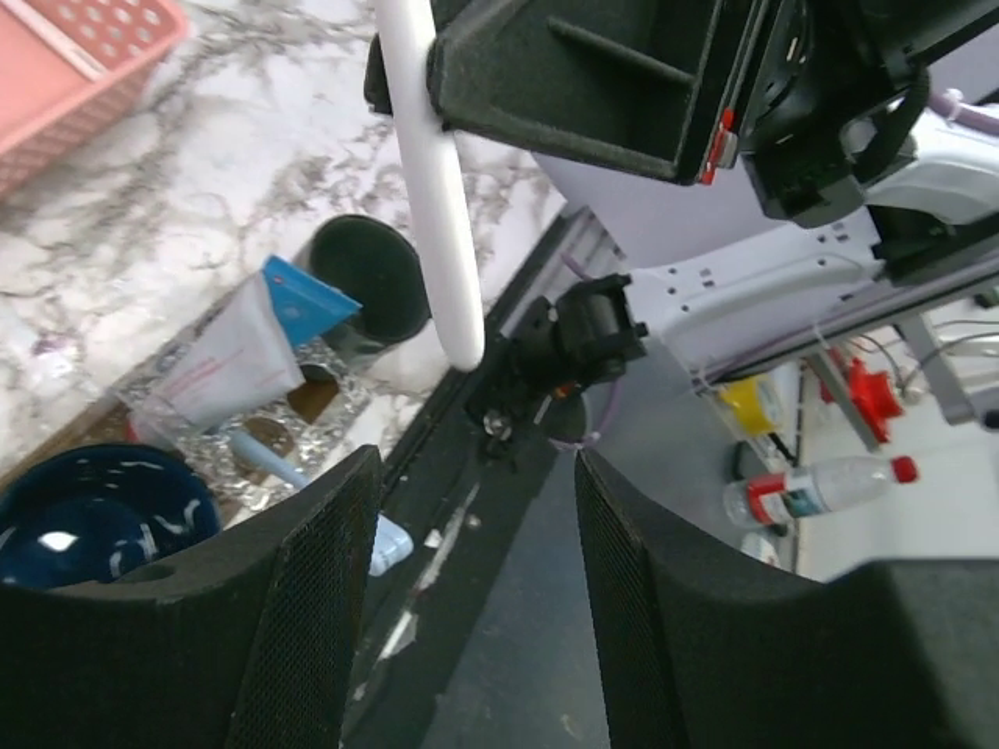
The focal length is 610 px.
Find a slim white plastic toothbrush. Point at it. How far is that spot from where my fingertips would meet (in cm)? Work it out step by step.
Where the fingertips would meet: at (476, 459), depth: about 14.9 cm
Slim white plastic toothbrush: at (431, 170), depth: about 12.0 cm
Ahead = object depth - fingertip depth = 12.0 - 14.9 = -2.9 cm
Right of the fingertips: about -0.8 cm
Down from the fingertips: about -6.0 cm
Straight-line distance = sqrt(ahead^2 + right^2 + down^2) = sqrt((-2.9)^2 + (-0.8)^2 + (-6.0)^2) = 6.7 cm
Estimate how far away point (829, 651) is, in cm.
3.9
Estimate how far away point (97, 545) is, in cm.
30.9
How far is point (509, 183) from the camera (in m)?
0.740
